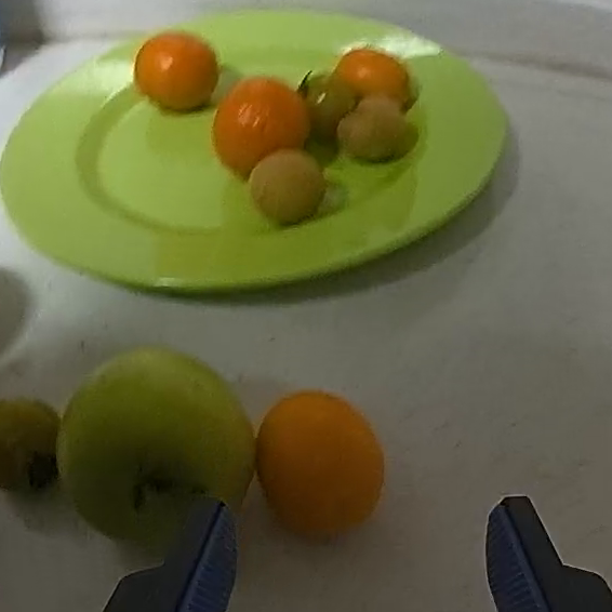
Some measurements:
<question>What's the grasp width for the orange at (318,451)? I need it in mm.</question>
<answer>Best guess: 30 millimeters.</answer>
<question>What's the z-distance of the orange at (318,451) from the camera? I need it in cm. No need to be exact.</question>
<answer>16 centimeters or so.</answer>
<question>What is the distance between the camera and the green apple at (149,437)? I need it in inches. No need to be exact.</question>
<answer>About 6 inches.</answer>
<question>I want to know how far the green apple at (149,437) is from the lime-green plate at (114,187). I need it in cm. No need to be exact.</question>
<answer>Roughly 16 centimeters.</answer>
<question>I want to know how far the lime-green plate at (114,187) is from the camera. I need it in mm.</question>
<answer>It's 260 millimeters away.</answer>
